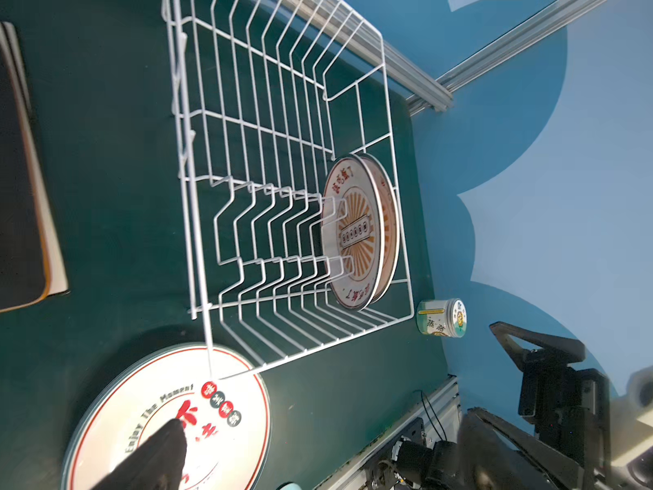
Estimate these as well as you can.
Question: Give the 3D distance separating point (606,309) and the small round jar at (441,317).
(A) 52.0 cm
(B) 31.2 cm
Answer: (B) 31.2 cm

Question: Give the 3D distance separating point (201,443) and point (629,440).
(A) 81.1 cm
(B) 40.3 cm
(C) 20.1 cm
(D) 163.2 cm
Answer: (B) 40.3 cm

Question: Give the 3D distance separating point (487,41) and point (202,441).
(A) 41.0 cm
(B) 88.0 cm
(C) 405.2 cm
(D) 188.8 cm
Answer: (B) 88.0 cm

